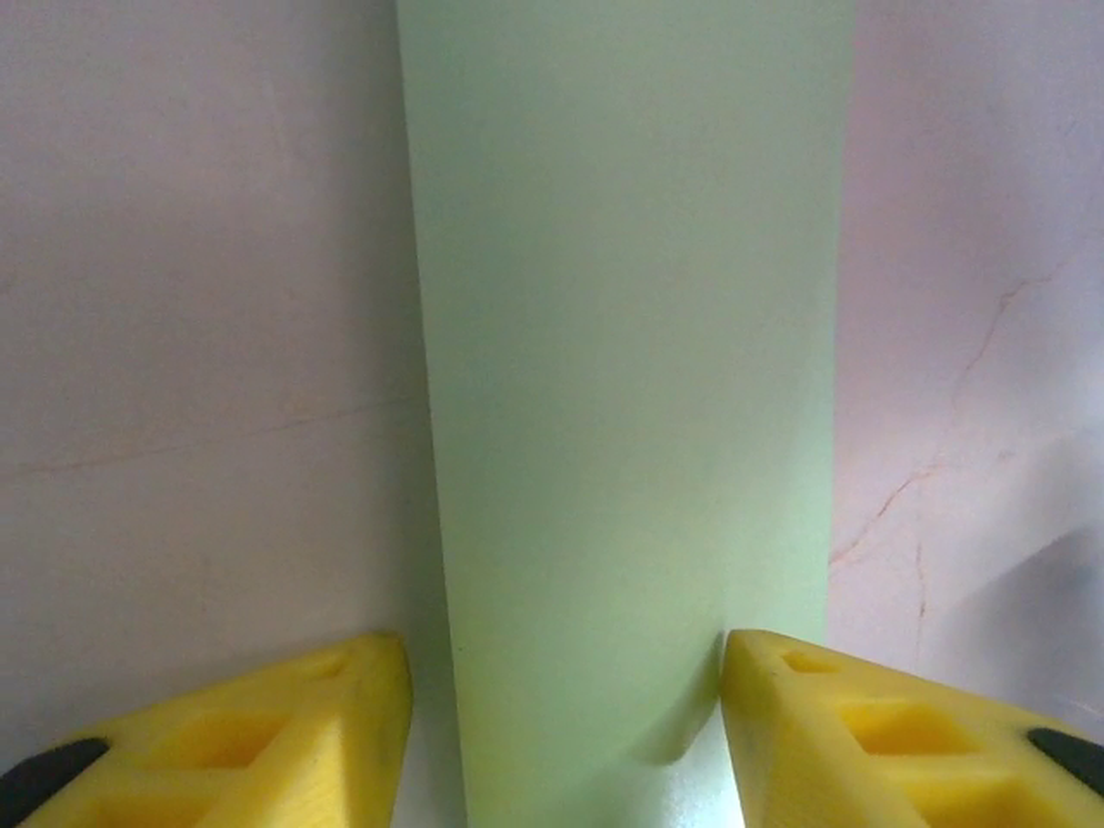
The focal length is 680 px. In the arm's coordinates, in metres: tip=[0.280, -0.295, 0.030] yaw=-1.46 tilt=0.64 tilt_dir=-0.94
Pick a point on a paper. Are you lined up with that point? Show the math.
Paper: at (630, 345)
Where the gripper would land, going straight down: (548, 653)
Error right in the picture: about 0.016 m
Error up in the picture: about 0.044 m
Picture right, in the arm's axes = (cos(yaw), sin(yaw)) = (cos(-1.46), sin(-1.46)) = (0.111, -0.994)
Picture up, in the arm's axes = (-sin(yaw), cos(yaw)) = (0.994, 0.111)
Move = error right * picture right + error up * picture up = 0.016 * (0.111, -0.994) + 0.044 * (0.994, 0.111) = (0.046, -0.011) m
Goal = tip + move = (0.280, -0.295) + (0.046, -0.011) = (0.326, -0.306) m
Length of the move = sqrt(0.046^2 + (-0.011)^2) = 0.047 m
Lined up (within 0.02 m)? 0.047 >= 0.02, so no
